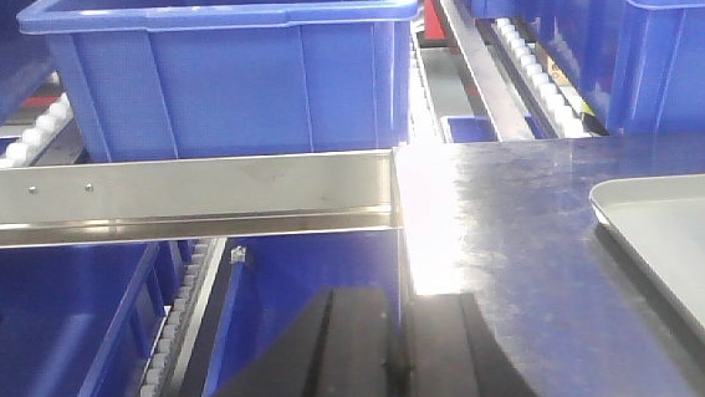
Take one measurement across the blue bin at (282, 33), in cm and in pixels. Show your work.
Actual size ≈ 31.8 cm
Opposite edges: (51, 45), (409, 28)
Apparent size = √((409 - 51)² + (45 - 28)²) = 358 px
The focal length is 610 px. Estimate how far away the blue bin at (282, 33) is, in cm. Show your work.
Distance from the camera = focal length · actual size / apparent size = 610 · 31.8 / 358 = 54.2 cm
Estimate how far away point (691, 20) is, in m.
0.561
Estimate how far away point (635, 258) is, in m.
0.388
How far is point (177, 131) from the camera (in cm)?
61.0
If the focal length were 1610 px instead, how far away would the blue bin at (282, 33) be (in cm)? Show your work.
Distance from the camera = focal length · actual size / apparent size = 1610 · 31.8 / 358 = 143.0 cm
